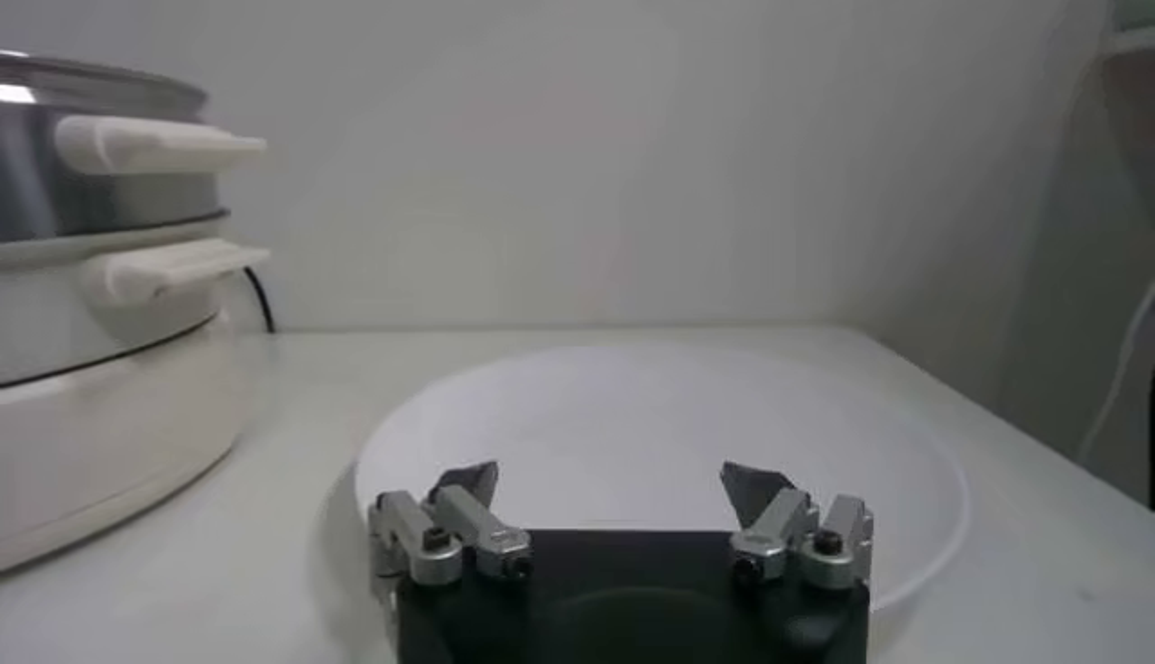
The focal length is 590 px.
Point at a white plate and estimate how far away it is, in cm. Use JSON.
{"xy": [610, 424], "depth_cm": 41.3}
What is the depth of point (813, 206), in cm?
61.6
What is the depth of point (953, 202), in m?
0.616
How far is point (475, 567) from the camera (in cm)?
15.0
